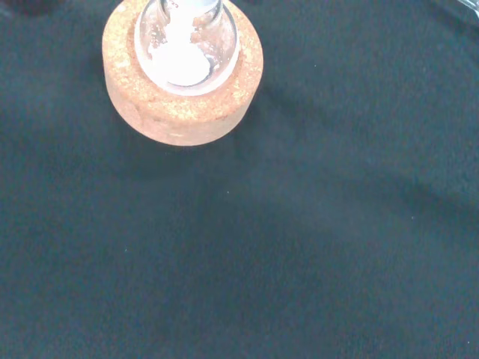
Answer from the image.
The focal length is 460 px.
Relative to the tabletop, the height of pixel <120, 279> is zero centimetres.
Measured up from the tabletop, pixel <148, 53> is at three centimetres.
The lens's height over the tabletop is twenty-two centimetres.
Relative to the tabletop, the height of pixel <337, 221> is zero centimetres.
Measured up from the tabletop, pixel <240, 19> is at three centimetres.
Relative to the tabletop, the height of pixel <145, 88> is three centimetres.
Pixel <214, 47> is four centimetres above the tabletop.
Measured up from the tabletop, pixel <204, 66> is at three centimetres.
